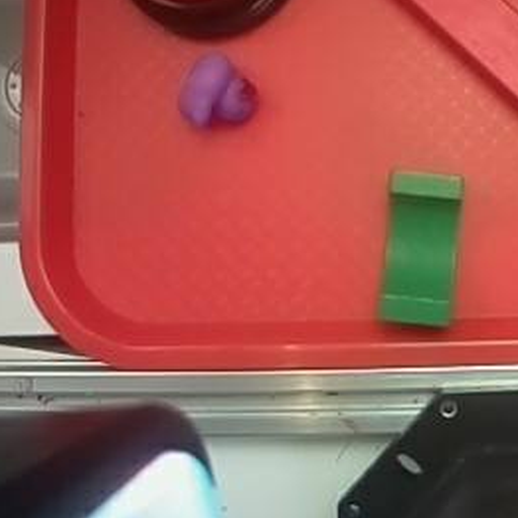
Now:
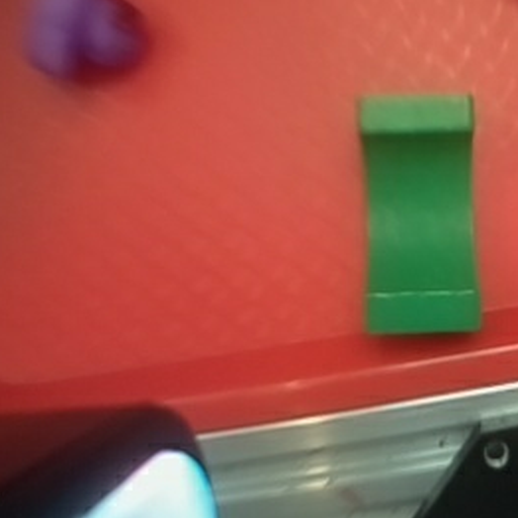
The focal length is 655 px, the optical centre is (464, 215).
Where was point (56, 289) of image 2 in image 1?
[172, 263]
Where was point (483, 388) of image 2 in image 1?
[447, 367]
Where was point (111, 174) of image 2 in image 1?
[221, 192]
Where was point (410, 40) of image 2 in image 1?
[431, 129]
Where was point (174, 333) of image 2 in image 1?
[248, 303]
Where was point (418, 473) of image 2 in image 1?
[397, 416]
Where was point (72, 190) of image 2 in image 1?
[193, 199]
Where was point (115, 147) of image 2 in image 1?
[226, 174]
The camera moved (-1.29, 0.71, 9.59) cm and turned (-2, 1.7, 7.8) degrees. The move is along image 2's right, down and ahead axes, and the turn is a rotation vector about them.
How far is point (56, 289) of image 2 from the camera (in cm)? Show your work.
Same point in image 1: (172, 263)
Lens distortion: too large to triangulate
Depth: about 19.3 cm
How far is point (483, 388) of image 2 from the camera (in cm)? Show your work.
Same point in image 1: (447, 367)
Lens distortion: small
Corrected for the turn = (447, 367) rotated by (2, -1.7, -7.8) degrees = (447, 345)
Shift in y = 345 - 388 = -43 px
Pixels from centre = 345 - 215 = 130 px
Depth = (focal length * move down - pixels from centre * move ahead) / shift = (655 * 0.71 - 130 * 9.59) / (-43) = (465.05 - 1246.7) / (-43) = -781.65 / (-43) = 18.2 cm
